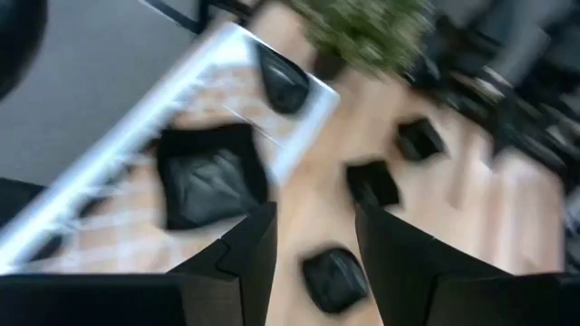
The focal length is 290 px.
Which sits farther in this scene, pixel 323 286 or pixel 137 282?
pixel 323 286

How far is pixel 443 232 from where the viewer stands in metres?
0.492

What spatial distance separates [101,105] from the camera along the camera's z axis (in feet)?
4.098

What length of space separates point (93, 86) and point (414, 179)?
1.367 m

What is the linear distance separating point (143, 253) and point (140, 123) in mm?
179

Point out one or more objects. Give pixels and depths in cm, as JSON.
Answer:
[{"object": "square plate", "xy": [210, 174], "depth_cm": 24.2}]

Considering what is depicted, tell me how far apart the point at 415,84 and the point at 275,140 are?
42.7cm

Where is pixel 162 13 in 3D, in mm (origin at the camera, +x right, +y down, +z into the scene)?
(-667, -789, 1501)

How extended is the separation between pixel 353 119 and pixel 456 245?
0.907ft

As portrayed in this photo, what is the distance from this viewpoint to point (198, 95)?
0.288m

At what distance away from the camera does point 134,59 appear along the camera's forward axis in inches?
53.82

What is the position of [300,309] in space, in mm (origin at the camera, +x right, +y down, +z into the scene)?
(11, 189, 385)

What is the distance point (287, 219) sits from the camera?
423 millimetres

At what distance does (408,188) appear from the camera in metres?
0.504

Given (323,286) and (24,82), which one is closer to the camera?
(323,286)

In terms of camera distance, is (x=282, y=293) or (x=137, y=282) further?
(x=282, y=293)

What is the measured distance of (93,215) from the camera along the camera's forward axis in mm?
355

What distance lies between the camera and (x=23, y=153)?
3.611 ft
